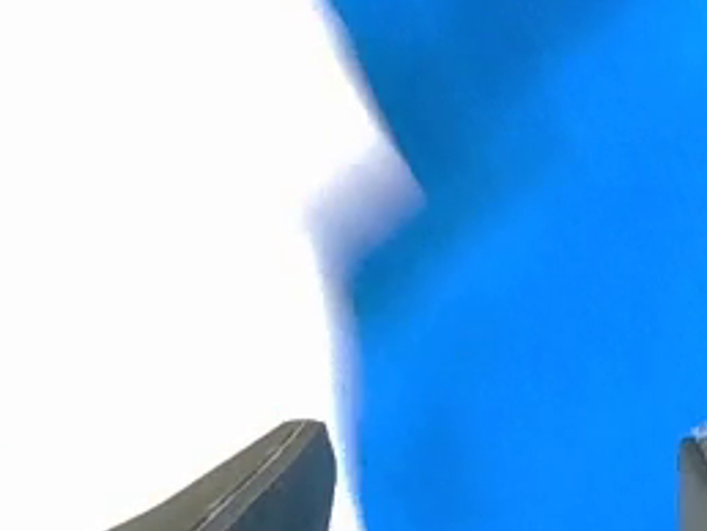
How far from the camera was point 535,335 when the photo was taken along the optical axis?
24.5cm

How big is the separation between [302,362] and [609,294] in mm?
71

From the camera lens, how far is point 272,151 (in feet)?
0.732

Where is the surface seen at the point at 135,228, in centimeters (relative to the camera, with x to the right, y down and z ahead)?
(-4.2, -0.7, 22.4)

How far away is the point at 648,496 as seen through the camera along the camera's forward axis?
0.266m

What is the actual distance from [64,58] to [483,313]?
9.9 centimetres

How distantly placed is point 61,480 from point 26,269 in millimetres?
47

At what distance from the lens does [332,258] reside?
0.762ft

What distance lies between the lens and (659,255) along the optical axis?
9.60 inches

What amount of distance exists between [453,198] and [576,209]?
0.094 ft

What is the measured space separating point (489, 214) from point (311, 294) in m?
0.042

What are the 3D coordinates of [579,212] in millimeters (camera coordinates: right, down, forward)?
(50, -12, 237)

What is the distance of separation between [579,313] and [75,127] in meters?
0.114

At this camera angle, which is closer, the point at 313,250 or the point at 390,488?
the point at 313,250

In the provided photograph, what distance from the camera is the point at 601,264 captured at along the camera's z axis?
0.794 ft

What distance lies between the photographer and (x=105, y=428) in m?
0.236

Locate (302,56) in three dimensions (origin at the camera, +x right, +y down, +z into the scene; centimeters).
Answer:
(-0.9, -4.1, 21.8)

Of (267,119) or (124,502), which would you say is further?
(124,502)

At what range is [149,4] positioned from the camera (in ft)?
0.692

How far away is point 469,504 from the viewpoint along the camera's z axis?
10.12 inches
